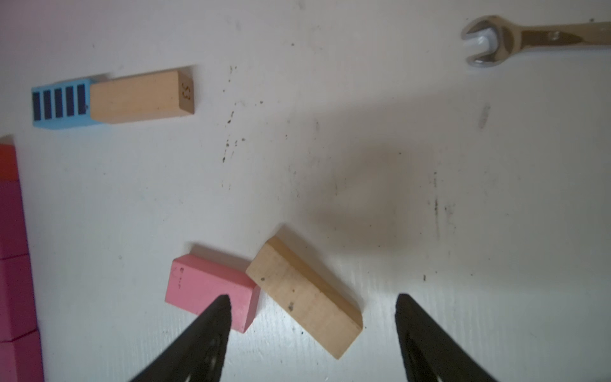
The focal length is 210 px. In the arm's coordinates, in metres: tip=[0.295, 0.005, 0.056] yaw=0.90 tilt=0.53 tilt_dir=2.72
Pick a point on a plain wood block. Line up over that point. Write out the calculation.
Plain wood block: at (304, 298)
Going straight down, the gripper lands at: (320, 274)
Gap right in the image ≈ -0.009 m
Gap up in the image ≈ -0.011 m
Image right, in the arm's axes = (cos(yaw), sin(yaw)) = (cos(0.90), sin(0.90)) = (0.622, 0.783)
Image up, in the arm's axes = (-sin(yaw), cos(yaw)) = (-0.783, 0.622)
Move = gap right * image right + gap up * image up = -0.009 * (0.622, 0.783) + (-0.011) * (-0.783, 0.622) = (0.003, -0.014) m
Goal = tip + move = (0.295, 0.005) + (0.003, -0.014) = (0.298, -0.009) m
Distance to move = sqrt(0.003^2 + (-0.014)^2) = 0.014 m
Lined up before moving (within 0.02 m)? 0.014 < 0.02, so yes
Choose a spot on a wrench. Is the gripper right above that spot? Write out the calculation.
Wrench: at (529, 38)
Going straight down, the gripper lands at: (320, 274)
Gap right in the image ≈ 0.122 m
Gap up in the image ≈ 0.134 m
Image right, in the arm's axes = (cos(yaw), sin(yaw)) = (cos(0.90), sin(0.90)) = (0.622, 0.783)
Image up, in the arm's axes = (-sin(yaw), cos(yaw)) = (-0.783, 0.622)
Move = gap right * image right + gap up * image up = 0.122 * (0.622, 0.783) + 0.134 * (-0.783, 0.622) = (-0.029, 0.179) m
Goal = tip + move = (0.295, 0.005) + (-0.029, 0.179) = (0.266, 0.184) m
Distance to move = sqrt((-0.029)^2 + 0.179^2) = 0.181 m
Lined up (within 0.02 m)? 0.181 >= 0.02, so no
